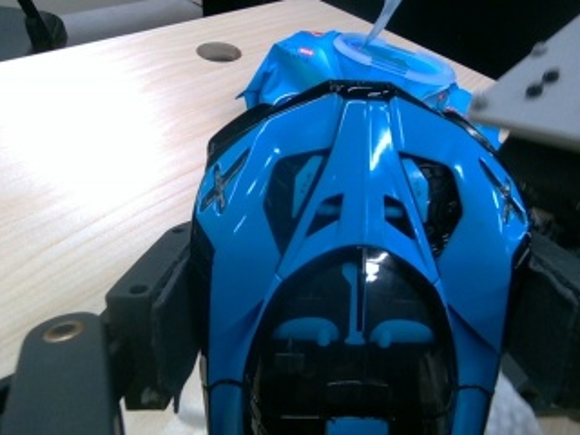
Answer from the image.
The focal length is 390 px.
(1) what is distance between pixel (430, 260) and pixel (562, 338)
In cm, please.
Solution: About 2.6 centimeters
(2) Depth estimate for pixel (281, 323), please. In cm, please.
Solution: About 7.1 centimeters
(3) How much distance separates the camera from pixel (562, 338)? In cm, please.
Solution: About 6.5 centimeters
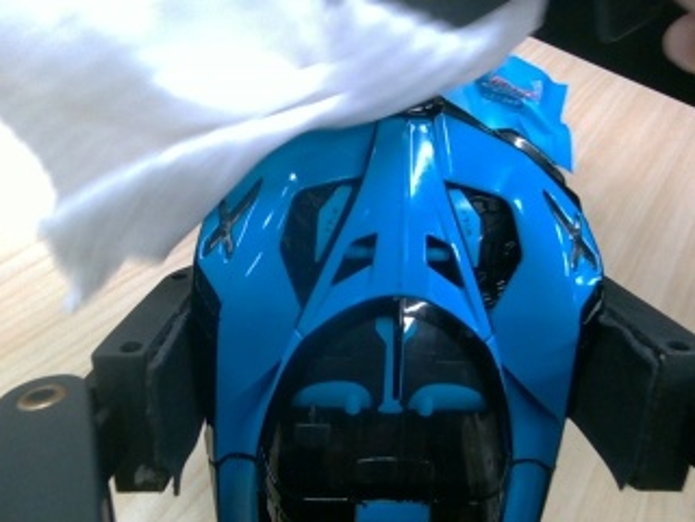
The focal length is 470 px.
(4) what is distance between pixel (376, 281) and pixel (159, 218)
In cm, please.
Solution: About 5.6 centimeters
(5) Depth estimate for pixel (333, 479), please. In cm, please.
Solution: About 7.2 centimeters
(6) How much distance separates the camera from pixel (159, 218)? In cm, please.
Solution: About 10.0 centimeters
